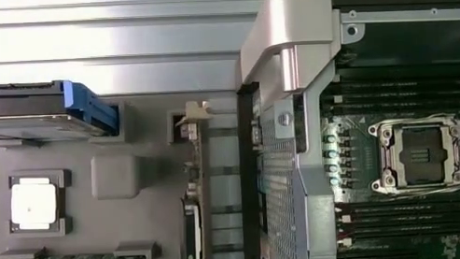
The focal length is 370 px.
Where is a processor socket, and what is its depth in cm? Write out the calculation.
Pixel: (421, 149)
Opposite edges: (416, 119), (421, 193)
Apparent size = √((421 - 416)² + (193 - 119)²) = 74 px
Real size ≈ 7.4 cm
Distance from the camera = focal length × real size / apparent size = 370 × 7.4 / 74 = 37.0 cm
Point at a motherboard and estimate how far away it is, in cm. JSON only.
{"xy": [412, 131], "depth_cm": 36.5}
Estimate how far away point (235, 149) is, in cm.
38.1
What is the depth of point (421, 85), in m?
0.367
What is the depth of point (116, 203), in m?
0.369
